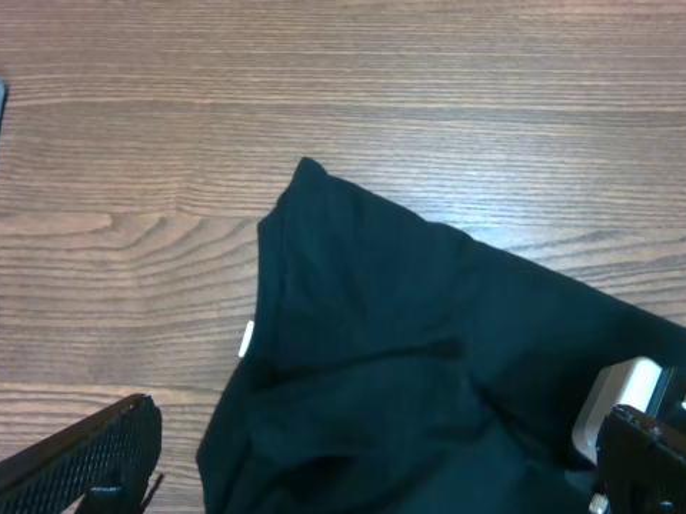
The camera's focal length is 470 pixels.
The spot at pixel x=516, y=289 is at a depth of 32.6 centimeters.
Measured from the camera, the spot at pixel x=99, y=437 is 7.9 centimeters away.
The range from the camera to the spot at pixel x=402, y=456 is 30.7 centimeters.
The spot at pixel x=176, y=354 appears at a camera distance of 33.7 centimeters.
